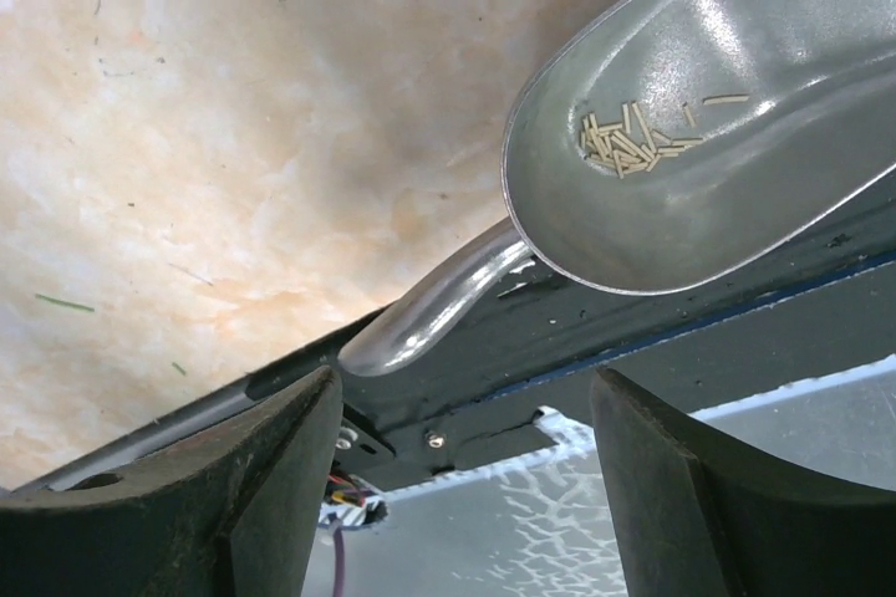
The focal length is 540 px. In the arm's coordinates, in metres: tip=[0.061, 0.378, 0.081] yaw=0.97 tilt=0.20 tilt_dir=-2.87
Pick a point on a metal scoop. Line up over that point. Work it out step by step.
Metal scoop: at (861, 74)
Spot straight below the gripper: (486, 295)
Offset right in the image ≈ 0.097 m
Offset up in the image ≈ 0.065 m
Image right, in the arm's axes = (cos(yaw), sin(yaw)) = (cos(0.97), sin(0.97)) = (0.565, 0.825)
Image up, in the arm's axes = (-sin(yaw), cos(yaw)) = (-0.825, 0.565)
Move = offset right * image right + offset up * image up = 0.097 * (0.565, 0.825) + 0.065 * (-0.825, 0.565) = (0.001, 0.117) m
Goal = tip + move = (0.061, 0.378) + (0.001, 0.117) = (0.062, 0.495) m
Distance to move = sqrt(0.001^2 + 0.117^2) = 0.117 m
Already lined up (within 0.02 m)? 0.117 >= 0.02, so no
